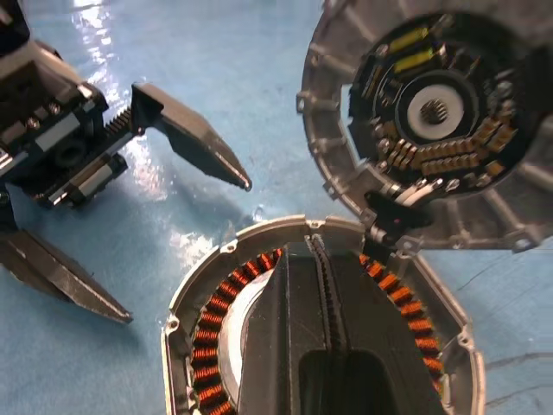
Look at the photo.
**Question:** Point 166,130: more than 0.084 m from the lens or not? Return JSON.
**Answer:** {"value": true}

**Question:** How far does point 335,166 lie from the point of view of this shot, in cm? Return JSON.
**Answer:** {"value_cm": 12.8}

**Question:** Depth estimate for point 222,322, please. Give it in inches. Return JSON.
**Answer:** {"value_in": 4.7}

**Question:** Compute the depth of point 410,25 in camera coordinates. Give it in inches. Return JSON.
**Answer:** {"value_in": 3.7}

